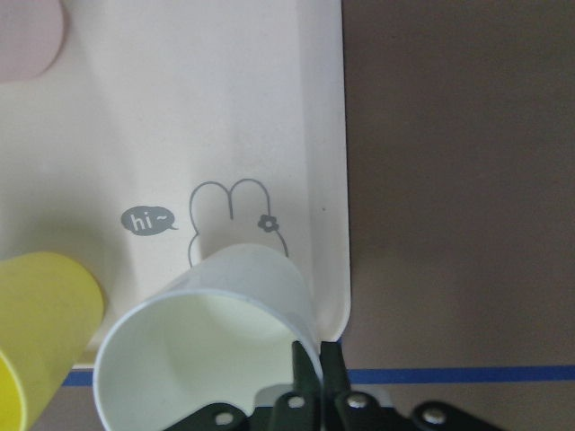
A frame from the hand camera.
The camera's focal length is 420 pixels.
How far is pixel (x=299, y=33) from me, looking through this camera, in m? 0.192 m
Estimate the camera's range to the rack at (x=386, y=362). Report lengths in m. can't see any rack
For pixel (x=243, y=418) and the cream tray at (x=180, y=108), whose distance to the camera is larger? the cream tray at (x=180, y=108)
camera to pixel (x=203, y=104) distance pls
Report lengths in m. 0.203 m
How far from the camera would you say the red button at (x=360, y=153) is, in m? red button not visible
